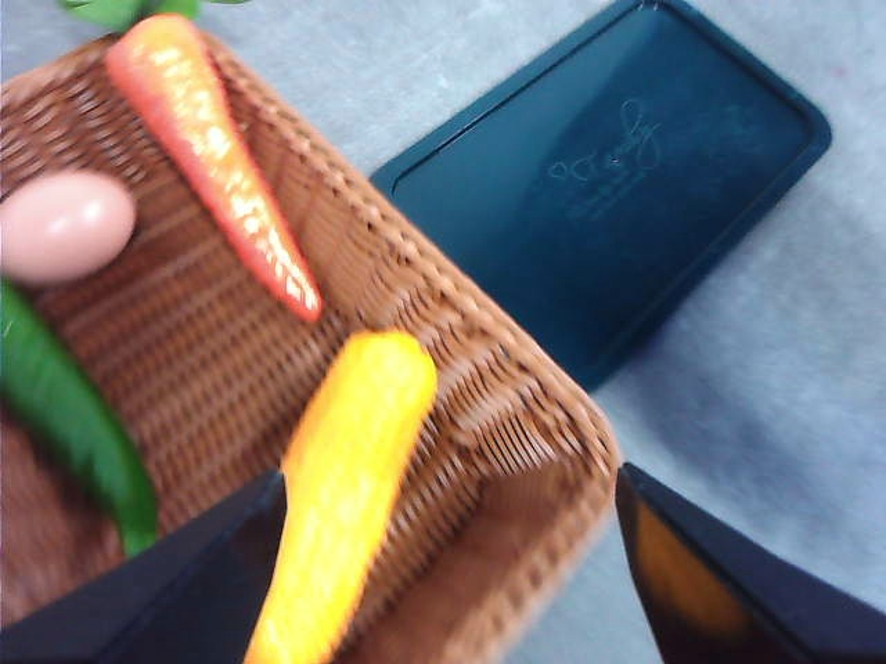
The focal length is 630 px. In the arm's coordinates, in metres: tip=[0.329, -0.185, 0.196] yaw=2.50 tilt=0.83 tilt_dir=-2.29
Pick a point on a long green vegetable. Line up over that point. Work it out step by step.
Long green vegetable: at (69, 428)
Going straight down, the gripper lands at: (428, 570)
Error right in the image: about -0.140 m
Error up in the image: about 0.049 m
Image right, in the arm's axes = (cos(yaw), sin(yaw)) = (cos(2.50), sin(2.50)) = (-0.801, 0.598)
Image up, in the arm's axes = (-sin(yaw), cos(yaw)) = (-0.598, -0.801)
Move = error right * image right + error up * image up = -0.140 * (-0.801, 0.598) + 0.049 * (-0.598, -0.801) = (0.083, -0.123) m
Target = tip + move = (0.329, -0.185) + (0.083, -0.123) = (0.412, -0.308) m
Length of the move = sqrt(0.083^2 + (-0.123)^2) = 0.148 m
Already lined up (within 0.02 m)? 0.148 >= 0.02, so no
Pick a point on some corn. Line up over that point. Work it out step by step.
Corn: at (348, 484)
Going straight down, the gripper lands at: (428, 570)
Error right in the image: about -0.031 m
Error up in the image: about 0.025 m
Image right, in the arm's axes = (cos(yaw), sin(yaw)) = (cos(2.50), sin(2.50)) = (-0.801, 0.598)
Image up, in the arm's axes = (-sin(yaw), cos(yaw)) = (-0.598, -0.801)
Move = error right * image right + error up * image up = -0.031 * (-0.801, 0.598) + 0.025 * (-0.598, -0.801) = (0.010, -0.039) m
Target = tip + move = (0.329, -0.185) + (0.010, -0.039) = (0.339, -0.224) m
Length of the move = sqrt(0.010^2 + (-0.039)^2) = 0.040 m
Already lined up (within 0.02 m)? 0.040 >= 0.02, so no
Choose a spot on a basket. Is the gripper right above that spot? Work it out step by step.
Basket: at (514, 417)
Going straight down, the gripper lands at: (428, 570)
Error right in the image: about 0.034 m
Error up in the image: about 0.058 m
Image right, in the arm's axes = (cos(yaw), sin(yaw)) = (cos(2.50), sin(2.50)) = (-0.801, 0.598)
Image up, in the arm's axes = (-sin(yaw), cos(yaw)) = (-0.598, -0.801)
Move = error right * image right + error up * image up = 0.034 * (-0.801, 0.598) + 0.058 * (-0.598, -0.801) = (-0.062, -0.026) m
Target = tip + move = (0.329, -0.185) + (-0.062, -0.026) = (0.267, -0.211) m
Length of the move = sqrt((-0.062)^2 + (-0.026)^2) = 0.067 m
Lined up (within 0.02 m)? 0.067 >= 0.02, so no
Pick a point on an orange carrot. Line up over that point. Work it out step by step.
Orange carrot: at (215, 152)
Going straight down, the gripper lands at: (428, 570)
Error right in the image: about -0.096 m
Error up in the image: about 0.164 m
Image right, in the arm's axes = (cos(yaw), sin(yaw)) = (cos(2.50), sin(2.50)) = (-0.801, 0.598)
Image up, in the arm's axes = (-sin(yaw), cos(yaw)) = (-0.598, -0.801)
Move = error right * image right + error up * image up = -0.096 * (-0.801, 0.598) + 0.164 * (-0.598, -0.801) = (-0.021, -0.189) m
Target = tip + move = (0.329, -0.185) + (-0.021, -0.189) = (0.308, -0.374) m
Length of the move = sqrt((-0.021)^2 + (-0.189)^2) = 0.190 m
Already lined up (within 0.02 m)? 0.190 >= 0.02, so no
